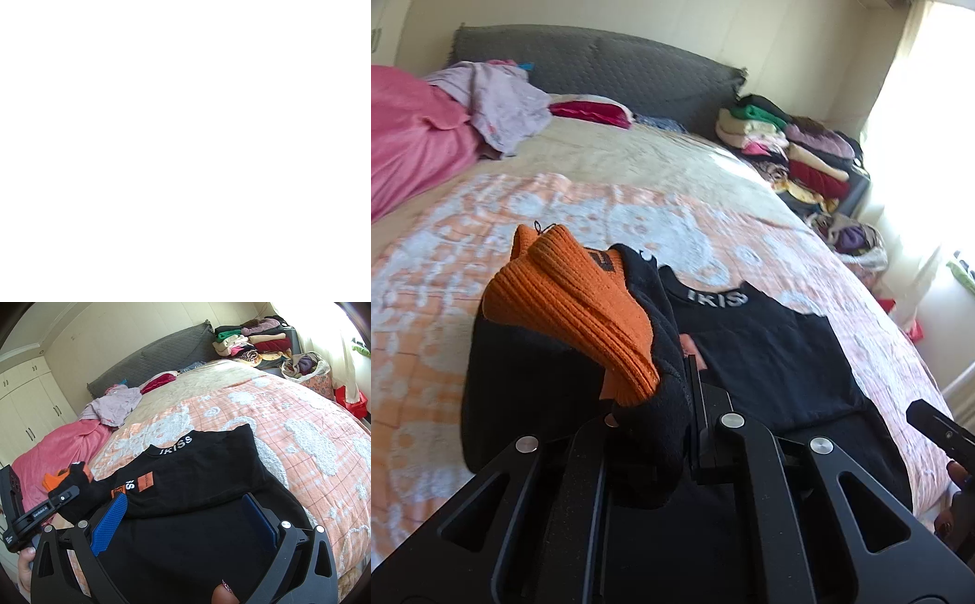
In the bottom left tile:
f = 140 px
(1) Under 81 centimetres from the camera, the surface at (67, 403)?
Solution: No
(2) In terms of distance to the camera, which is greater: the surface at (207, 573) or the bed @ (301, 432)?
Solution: The bed @ (301, 432)
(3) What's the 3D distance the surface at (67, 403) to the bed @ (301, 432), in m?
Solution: 3.306 metres
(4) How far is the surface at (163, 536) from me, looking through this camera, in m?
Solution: 0.196 metres
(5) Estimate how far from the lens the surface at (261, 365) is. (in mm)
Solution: 1144 millimetres
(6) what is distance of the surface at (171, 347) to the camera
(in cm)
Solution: 156.1 centimetres
